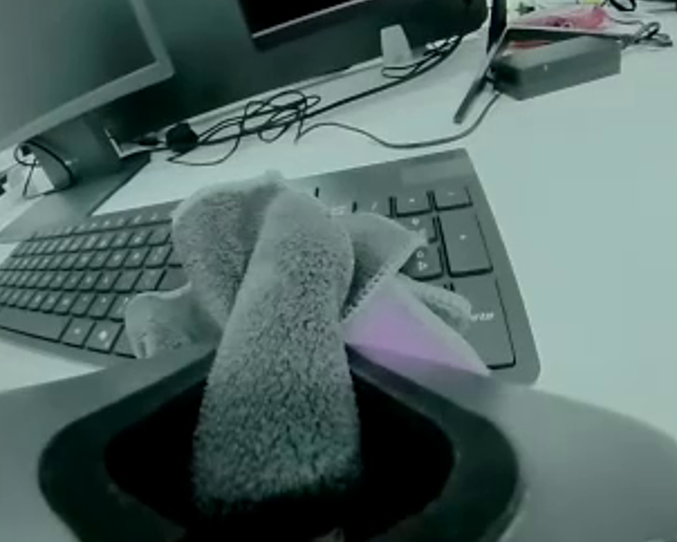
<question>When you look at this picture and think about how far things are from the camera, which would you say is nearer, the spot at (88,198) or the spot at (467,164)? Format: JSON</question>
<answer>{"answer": "spot at (467,164)"}</answer>
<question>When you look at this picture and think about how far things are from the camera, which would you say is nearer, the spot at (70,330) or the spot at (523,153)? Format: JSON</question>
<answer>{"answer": "spot at (70,330)"}</answer>
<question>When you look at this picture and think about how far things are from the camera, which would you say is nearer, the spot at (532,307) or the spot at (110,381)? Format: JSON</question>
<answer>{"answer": "spot at (110,381)"}</answer>
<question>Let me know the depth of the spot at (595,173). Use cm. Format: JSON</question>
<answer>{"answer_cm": 18.2}</answer>
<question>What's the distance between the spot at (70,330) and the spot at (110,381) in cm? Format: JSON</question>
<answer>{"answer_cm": 14.0}</answer>
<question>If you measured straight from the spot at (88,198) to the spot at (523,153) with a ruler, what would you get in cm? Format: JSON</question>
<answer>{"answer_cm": 47.0}</answer>
